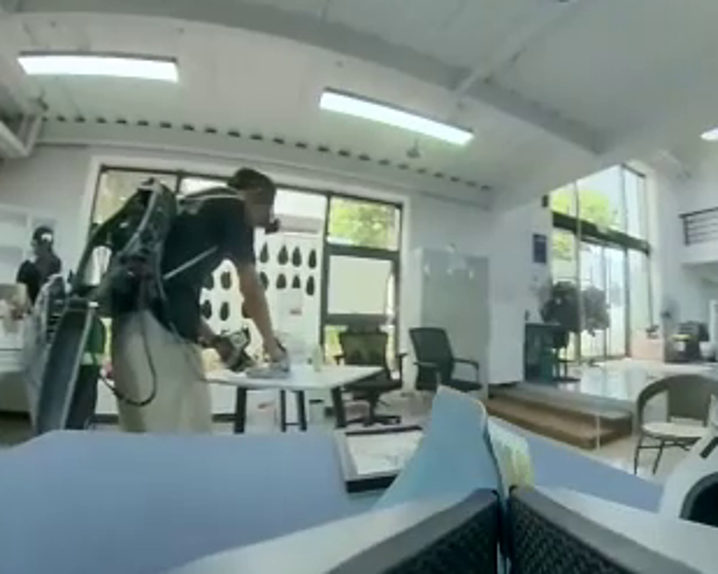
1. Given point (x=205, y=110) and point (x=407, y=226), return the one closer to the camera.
point (x=205, y=110)
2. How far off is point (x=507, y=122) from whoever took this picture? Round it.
275 centimeters
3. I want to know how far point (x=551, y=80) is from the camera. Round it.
228 centimeters
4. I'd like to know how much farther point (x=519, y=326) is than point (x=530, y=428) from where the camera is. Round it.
135 centimeters
